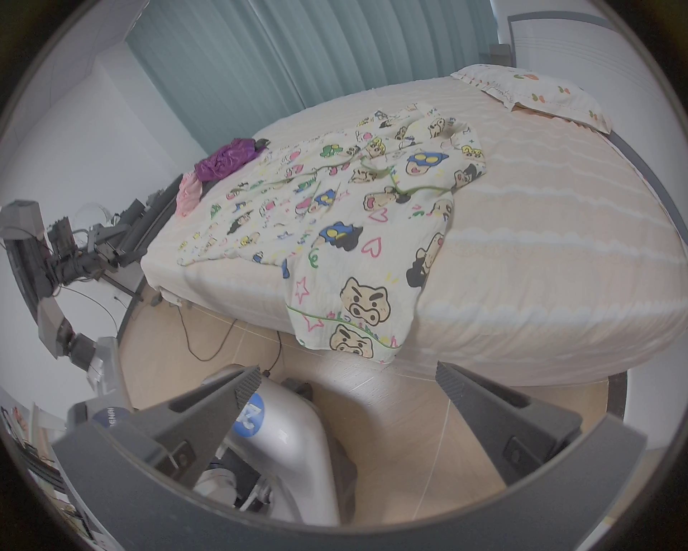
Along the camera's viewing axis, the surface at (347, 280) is 172 mm out.
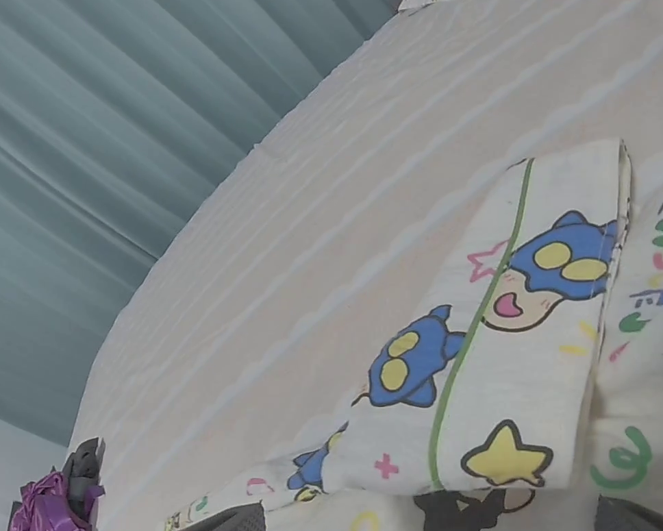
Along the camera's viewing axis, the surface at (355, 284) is 211 mm out.
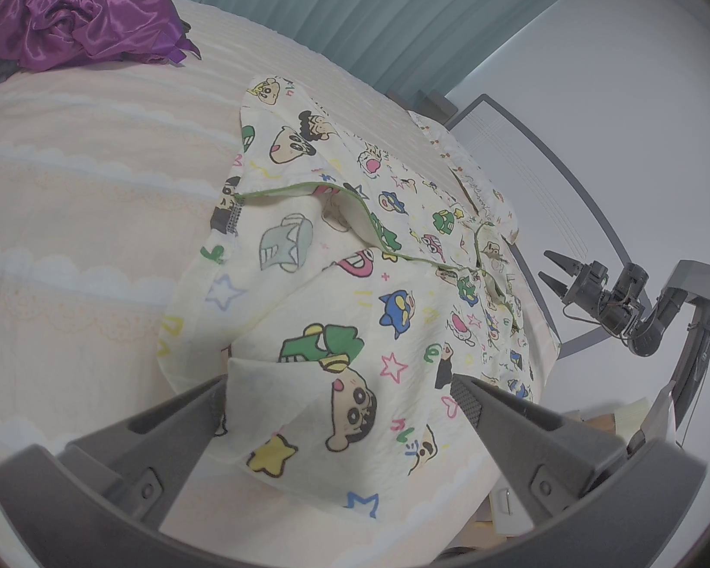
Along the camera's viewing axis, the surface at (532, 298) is 782 mm out.
